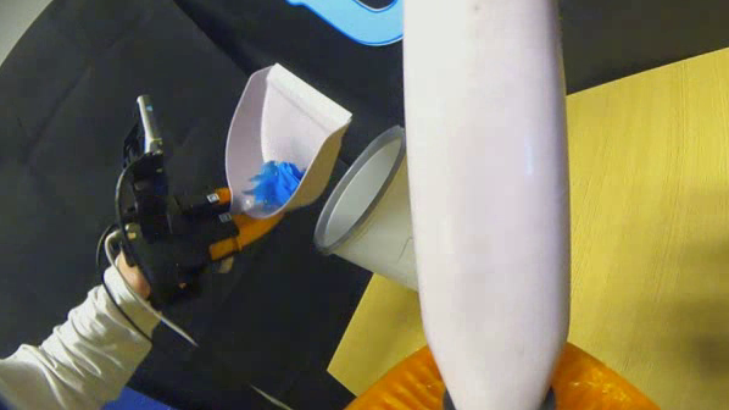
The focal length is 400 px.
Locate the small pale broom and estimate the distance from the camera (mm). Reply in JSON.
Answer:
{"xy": [487, 166], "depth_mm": 81}

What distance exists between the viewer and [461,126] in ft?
0.270

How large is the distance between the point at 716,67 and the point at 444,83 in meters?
0.595

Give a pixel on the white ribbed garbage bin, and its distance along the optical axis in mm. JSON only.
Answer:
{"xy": [369, 215], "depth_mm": 498}

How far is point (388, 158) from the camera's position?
0.601 m

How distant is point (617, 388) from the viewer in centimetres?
8.1

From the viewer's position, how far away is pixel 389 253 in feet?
1.758

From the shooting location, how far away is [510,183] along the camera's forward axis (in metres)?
0.080

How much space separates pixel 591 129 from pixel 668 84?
160 millimetres

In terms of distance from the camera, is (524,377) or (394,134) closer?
(524,377)

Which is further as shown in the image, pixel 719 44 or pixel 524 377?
pixel 719 44

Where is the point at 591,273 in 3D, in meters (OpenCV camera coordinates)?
(0.277, 0.105, 0.422)

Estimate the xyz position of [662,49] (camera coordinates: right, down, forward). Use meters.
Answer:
(0.459, -0.286, 0.440)

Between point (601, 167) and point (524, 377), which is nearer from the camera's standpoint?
point (524, 377)

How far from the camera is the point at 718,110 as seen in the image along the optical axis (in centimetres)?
34.3

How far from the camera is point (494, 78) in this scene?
77 millimetres

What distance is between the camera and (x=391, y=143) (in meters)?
0.597

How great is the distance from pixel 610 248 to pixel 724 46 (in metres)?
0.421

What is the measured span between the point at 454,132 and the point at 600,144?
0.560 metres

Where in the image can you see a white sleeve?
(59, 361)
